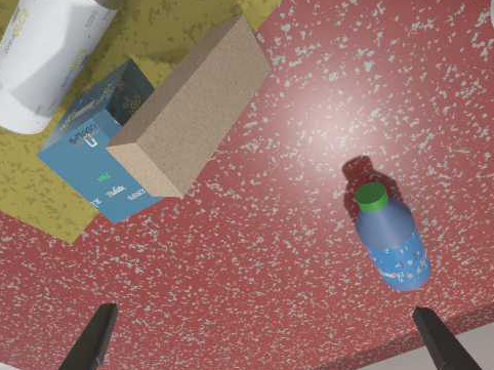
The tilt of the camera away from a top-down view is 37 degrees.
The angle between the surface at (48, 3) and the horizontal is 16 degrees.
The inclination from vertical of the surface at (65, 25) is 77 degrees.
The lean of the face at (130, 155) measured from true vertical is 55 degrees.
